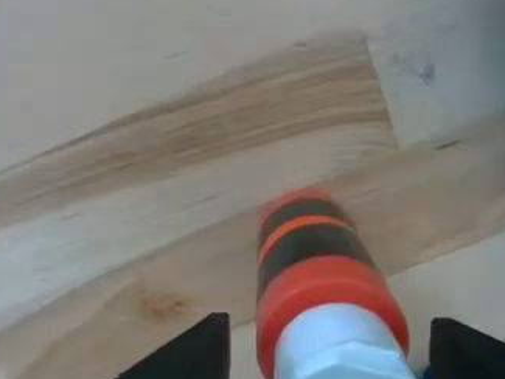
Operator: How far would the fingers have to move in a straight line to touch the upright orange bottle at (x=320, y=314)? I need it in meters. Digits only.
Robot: 0.012
